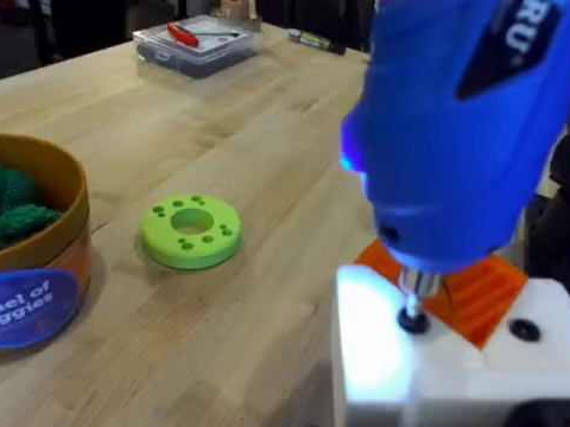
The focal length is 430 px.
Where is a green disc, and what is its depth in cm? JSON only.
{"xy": [191, 223], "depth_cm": 41.1}
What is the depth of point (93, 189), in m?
0.44
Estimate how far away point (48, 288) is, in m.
0.27
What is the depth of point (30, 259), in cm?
24.3
